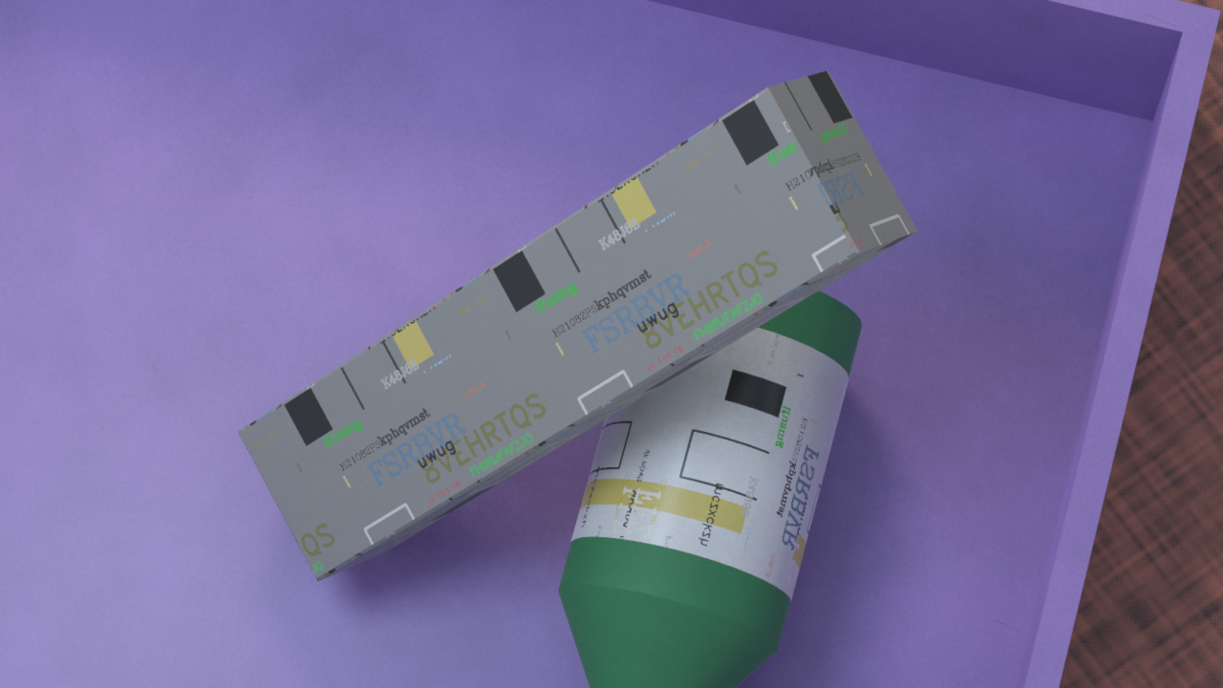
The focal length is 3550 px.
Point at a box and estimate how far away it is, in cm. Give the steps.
Position in the image: (580, 323)
Endpoints: (525, 246), (623, 408)
Apparent span = √((623 − 525)² + (408 − 246)²) = 189 px
Actual span ≈ 4.8 cm
Distance = focal length × actual span ÷ apparent span = 3550 × 4.8 ÷ 189 = 90.2 cm
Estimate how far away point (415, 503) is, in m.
0.914
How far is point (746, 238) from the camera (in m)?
0.850
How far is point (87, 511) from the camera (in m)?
0.969
